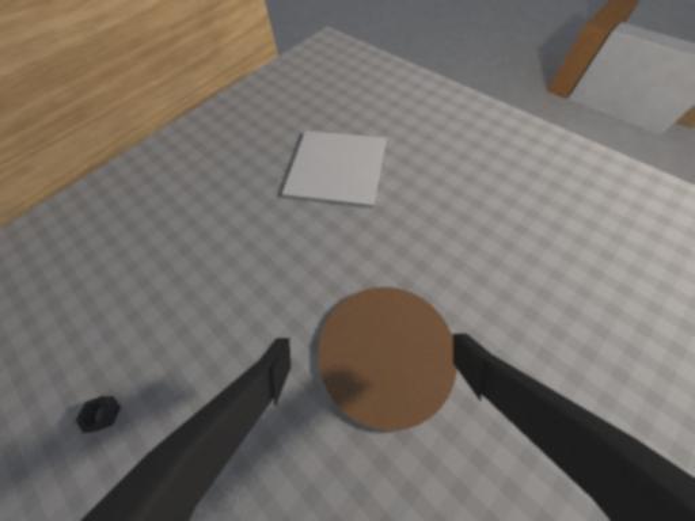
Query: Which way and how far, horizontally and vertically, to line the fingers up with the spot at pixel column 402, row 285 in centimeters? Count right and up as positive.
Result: +2.9, +2.3
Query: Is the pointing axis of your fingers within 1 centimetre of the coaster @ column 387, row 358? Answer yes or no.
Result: No
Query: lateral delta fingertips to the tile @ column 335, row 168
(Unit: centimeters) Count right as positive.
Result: -2.6
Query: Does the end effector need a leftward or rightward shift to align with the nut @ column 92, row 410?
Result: left
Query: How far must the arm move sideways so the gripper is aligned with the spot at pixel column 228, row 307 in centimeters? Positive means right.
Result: -10.8
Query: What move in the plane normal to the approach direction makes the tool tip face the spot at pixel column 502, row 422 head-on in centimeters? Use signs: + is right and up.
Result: +8.5, -5.3
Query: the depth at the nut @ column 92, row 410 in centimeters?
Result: 19.5
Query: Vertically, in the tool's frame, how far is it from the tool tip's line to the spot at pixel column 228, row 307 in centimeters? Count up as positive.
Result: +0.5
